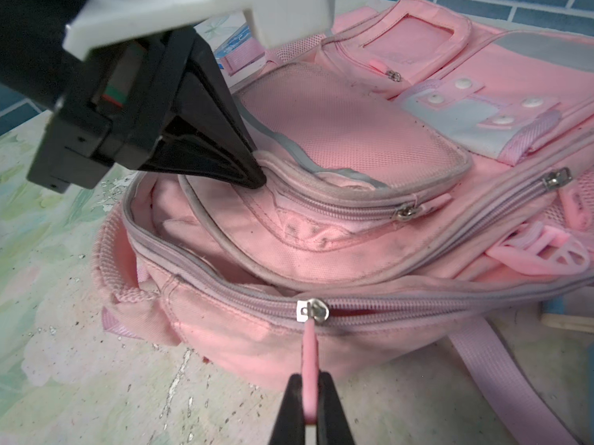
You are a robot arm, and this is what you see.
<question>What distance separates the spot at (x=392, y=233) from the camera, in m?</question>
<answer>Around 0.149 m.</answer>
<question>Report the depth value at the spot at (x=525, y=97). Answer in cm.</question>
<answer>I'd say 21.7 cm.</answer>
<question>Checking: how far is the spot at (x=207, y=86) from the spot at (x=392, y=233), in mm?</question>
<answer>Looks like 117 mm.</answer>
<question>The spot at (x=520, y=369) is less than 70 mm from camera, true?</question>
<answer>no</answer>
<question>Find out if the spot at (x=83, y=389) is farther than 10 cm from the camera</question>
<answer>yes</answer>
